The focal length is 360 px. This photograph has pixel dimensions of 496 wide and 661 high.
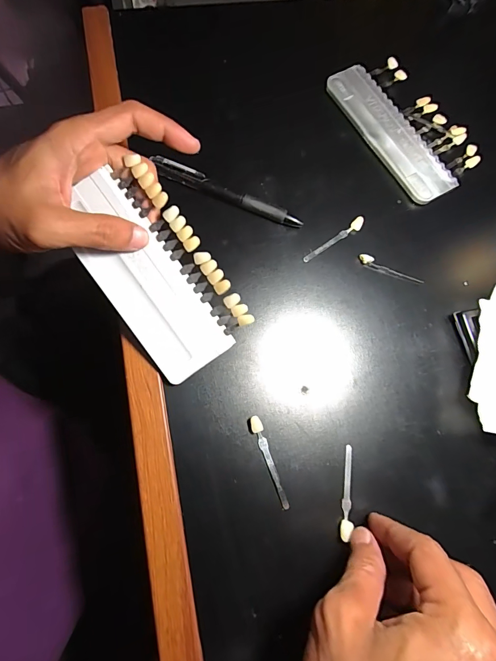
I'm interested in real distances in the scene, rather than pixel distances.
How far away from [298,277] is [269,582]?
0.679 ft

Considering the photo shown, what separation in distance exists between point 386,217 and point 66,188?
0.25 meters

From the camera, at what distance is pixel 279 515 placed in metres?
0.25

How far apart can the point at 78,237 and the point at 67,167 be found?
4.3 centimetres

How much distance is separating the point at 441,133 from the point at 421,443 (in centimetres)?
27.2

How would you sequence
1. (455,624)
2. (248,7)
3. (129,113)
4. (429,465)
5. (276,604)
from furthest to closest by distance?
(248,7), (429,465), (276,604), (129,113), (455,624)

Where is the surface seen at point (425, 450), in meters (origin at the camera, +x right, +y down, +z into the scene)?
(0.126, 0.084, 0.272)

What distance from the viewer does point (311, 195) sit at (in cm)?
30.7

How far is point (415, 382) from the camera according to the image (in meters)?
0.28

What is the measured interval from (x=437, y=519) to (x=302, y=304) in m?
0.17

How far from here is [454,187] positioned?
12.38 inches

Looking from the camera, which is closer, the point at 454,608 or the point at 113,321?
the point at 454,608

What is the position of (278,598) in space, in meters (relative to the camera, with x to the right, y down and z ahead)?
(0.018, 0.163, 0.238)

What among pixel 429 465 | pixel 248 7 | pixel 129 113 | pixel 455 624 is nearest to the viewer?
pixel 455 624

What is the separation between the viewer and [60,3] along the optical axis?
1.12 meters

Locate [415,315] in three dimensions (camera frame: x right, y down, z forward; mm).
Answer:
(131, -14, 292)

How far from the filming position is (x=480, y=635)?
0.16m

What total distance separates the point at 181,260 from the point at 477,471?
25.6 cm

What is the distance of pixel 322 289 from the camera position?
287mm

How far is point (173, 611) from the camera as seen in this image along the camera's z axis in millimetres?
228

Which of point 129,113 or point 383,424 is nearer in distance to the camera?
point 129,113

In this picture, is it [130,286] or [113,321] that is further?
[113,321]

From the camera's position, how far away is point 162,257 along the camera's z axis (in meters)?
0.24
